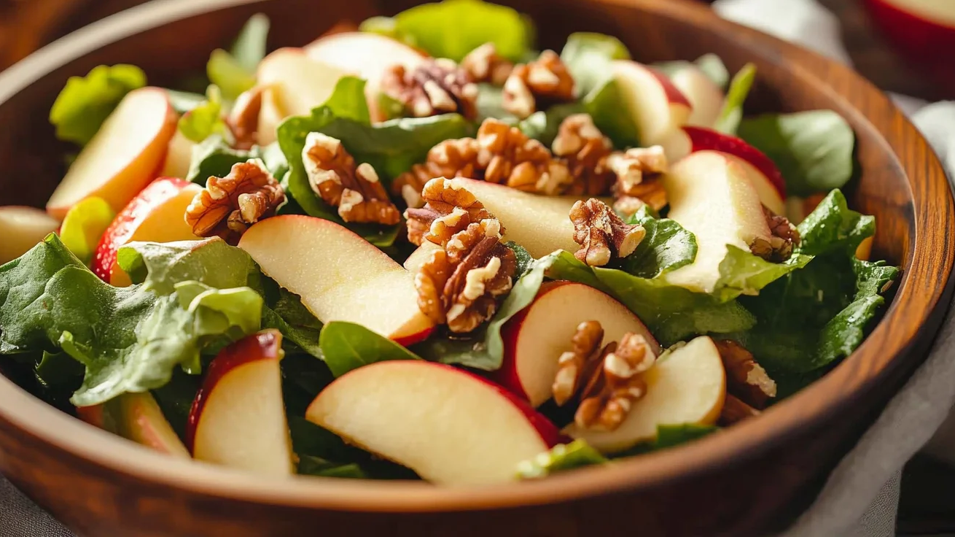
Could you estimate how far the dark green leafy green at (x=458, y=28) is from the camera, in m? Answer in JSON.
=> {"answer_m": 0.498}
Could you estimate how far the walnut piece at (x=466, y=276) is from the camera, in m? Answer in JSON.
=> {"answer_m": 0.366}
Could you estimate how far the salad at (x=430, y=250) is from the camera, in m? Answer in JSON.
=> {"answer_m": 0.385}
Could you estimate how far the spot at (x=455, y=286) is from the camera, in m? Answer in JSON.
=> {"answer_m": 0.367}
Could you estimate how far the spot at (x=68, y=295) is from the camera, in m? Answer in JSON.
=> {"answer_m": 0.378}
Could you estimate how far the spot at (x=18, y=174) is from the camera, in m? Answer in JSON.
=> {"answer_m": 0.449}
